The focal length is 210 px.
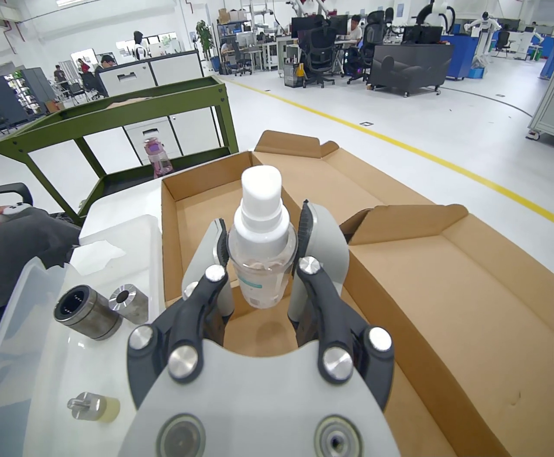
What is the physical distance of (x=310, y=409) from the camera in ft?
0.159

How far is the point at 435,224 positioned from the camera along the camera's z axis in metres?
0.315

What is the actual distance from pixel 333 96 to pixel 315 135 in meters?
1.662

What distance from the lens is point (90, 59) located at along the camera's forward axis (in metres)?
4.729

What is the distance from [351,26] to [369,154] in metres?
3.577

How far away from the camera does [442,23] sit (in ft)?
8.075

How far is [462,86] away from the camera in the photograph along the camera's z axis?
3253 mm

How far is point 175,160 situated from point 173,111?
452mm

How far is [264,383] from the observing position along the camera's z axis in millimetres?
53

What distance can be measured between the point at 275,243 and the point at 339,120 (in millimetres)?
2711

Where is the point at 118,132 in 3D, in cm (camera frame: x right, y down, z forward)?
(-240.3, -136.4, 314.3)

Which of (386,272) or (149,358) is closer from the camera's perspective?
(149,358)

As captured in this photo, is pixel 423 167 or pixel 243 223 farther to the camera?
pixel 423 167

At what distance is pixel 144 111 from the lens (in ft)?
1.954

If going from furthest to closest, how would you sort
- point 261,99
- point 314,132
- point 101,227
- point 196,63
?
point 261,99
point 314,132
point 196,63
point 101,227

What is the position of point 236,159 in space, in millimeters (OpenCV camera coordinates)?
(-85, -142, 494)

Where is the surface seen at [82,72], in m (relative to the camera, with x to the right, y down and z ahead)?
(-4.450, -3.466, 4.464)

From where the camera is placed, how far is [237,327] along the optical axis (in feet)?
0.884

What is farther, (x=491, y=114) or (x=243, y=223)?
(x=491, y=114)

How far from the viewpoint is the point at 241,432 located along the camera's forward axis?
1.74 inches

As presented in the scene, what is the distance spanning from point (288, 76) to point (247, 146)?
117.39 inches

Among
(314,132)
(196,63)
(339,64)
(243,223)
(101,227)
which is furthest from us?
(339,64)

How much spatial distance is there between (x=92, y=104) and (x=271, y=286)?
113.9 centimetres
